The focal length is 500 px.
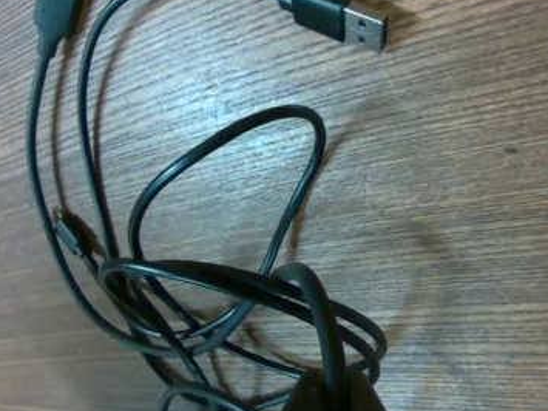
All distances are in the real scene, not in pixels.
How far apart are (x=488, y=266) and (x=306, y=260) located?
6.2cm

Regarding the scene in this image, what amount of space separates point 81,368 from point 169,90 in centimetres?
14.9

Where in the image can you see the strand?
[317,319]

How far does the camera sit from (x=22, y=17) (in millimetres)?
229

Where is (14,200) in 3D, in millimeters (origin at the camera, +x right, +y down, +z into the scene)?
(-123, -3, 257)

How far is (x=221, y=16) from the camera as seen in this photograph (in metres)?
0.175

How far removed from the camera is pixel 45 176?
0.242 metres

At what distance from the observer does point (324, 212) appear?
0.552ft

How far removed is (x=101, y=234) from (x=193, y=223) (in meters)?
0.051

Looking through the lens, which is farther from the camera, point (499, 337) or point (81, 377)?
point (81, 377)

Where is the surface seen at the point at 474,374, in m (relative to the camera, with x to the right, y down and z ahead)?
(0.063, 0.053, 0.151)

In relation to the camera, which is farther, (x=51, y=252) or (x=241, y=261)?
(x=51, y=252)

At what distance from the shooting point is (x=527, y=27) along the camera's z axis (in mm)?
125

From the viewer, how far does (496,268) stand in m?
0.141

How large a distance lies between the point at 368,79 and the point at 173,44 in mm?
77

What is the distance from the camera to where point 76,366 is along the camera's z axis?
0.259 meters

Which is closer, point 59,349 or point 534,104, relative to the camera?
point 534,104

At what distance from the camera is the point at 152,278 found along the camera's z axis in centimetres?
21.3
